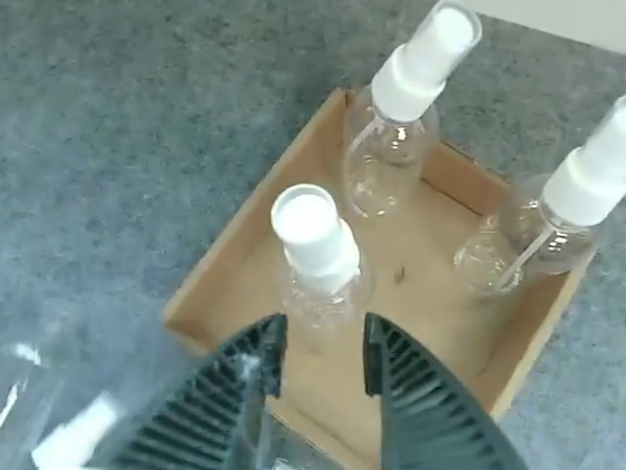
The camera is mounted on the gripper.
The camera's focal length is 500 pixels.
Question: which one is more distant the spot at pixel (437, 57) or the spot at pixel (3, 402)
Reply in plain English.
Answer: Looking at the spot at pixel (437, 57) and the spot at pixel (3, 402), the one further back is the spot at pixel (3, 402).

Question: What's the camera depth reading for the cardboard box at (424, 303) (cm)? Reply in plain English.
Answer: The cardboard box at (424, 303) is at a depth of 27.1 cm.

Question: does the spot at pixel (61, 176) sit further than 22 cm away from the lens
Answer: Yes

